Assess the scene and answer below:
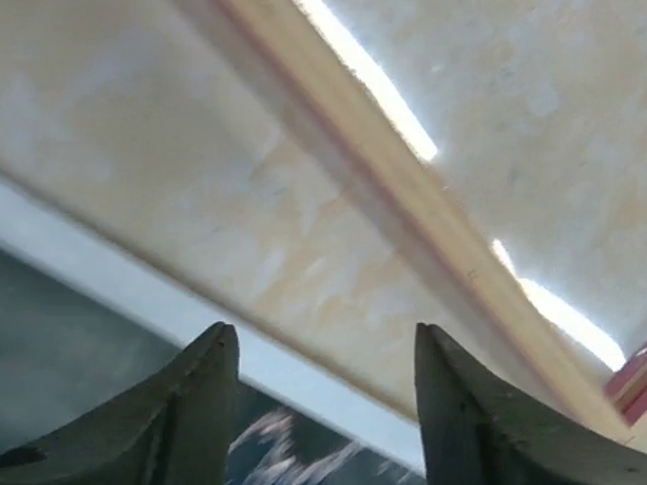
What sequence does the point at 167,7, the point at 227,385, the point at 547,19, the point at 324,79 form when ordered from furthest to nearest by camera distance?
the point at 547,19
the point at 324,79
the point at 167,7
the point at 227,385

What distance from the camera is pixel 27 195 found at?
0.577 ft

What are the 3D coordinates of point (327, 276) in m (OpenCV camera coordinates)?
(0.001, 0.012, 0.220)

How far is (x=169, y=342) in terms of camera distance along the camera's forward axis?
20.3 cm

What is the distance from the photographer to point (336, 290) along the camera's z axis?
22.3 centimetres

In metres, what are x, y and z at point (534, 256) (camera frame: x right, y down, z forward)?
(0.086, 0.006, 0.251)

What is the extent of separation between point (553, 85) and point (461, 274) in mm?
78

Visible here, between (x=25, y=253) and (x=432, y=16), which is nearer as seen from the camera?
(x=25, y=253)

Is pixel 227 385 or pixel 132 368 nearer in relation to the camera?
pixel 227 385

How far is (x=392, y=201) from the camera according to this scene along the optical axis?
0.721ft

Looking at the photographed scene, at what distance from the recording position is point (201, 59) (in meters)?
0.183

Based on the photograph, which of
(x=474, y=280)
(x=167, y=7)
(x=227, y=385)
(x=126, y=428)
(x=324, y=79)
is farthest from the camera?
(x=474, y=280)

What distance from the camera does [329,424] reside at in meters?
0.234

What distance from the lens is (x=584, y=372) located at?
0.925ft

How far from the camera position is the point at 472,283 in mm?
244

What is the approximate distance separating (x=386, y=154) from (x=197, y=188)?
6.5cm

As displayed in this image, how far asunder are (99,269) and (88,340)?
0.96 inches

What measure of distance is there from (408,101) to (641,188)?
0.394 ft

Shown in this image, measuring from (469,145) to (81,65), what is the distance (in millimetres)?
132

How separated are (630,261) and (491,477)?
0.740ft

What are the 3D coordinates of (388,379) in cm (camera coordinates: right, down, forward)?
(2.5, 5.4, 24.2)

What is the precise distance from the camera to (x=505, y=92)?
0.732 ft

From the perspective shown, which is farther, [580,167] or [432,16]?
[580,167]
